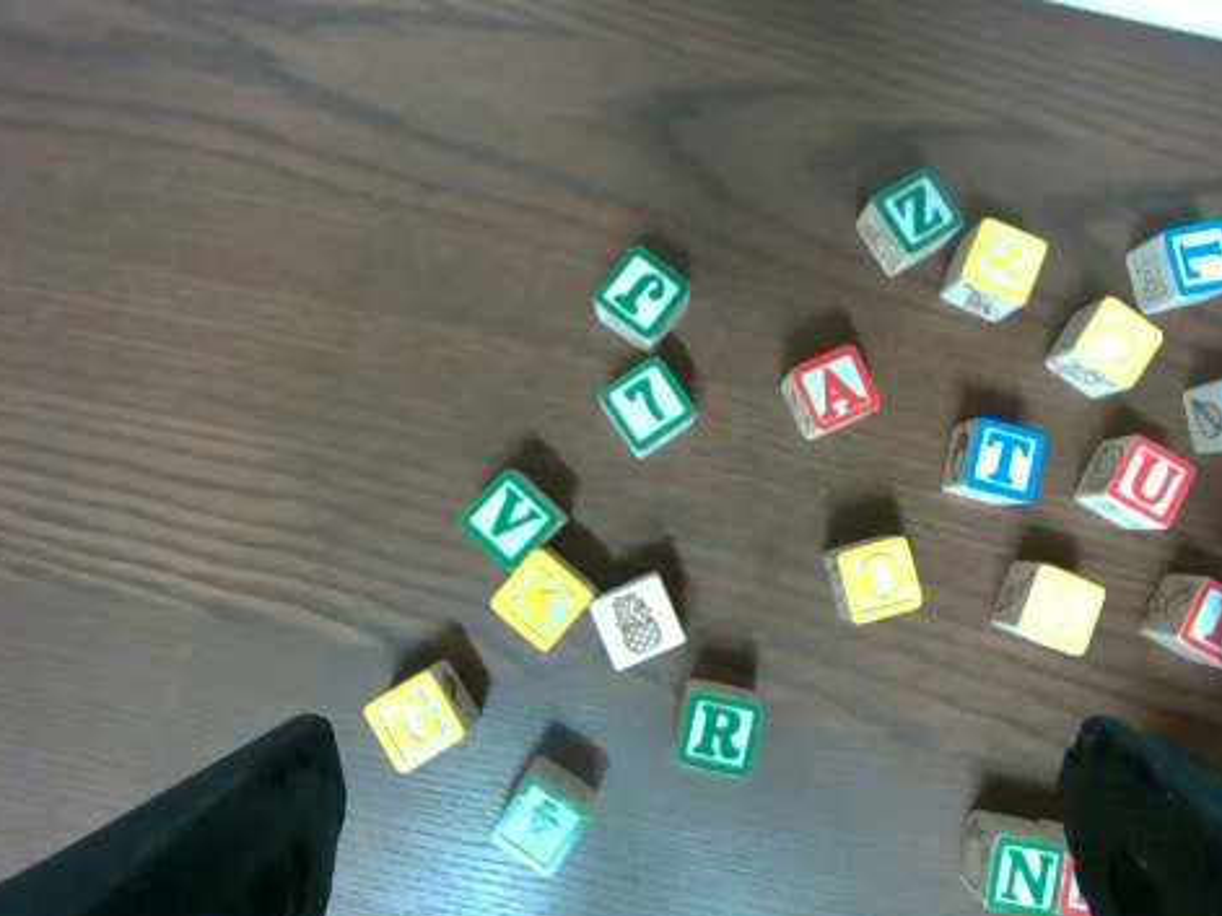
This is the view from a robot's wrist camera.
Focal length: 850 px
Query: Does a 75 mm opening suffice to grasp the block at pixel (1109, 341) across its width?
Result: Yes
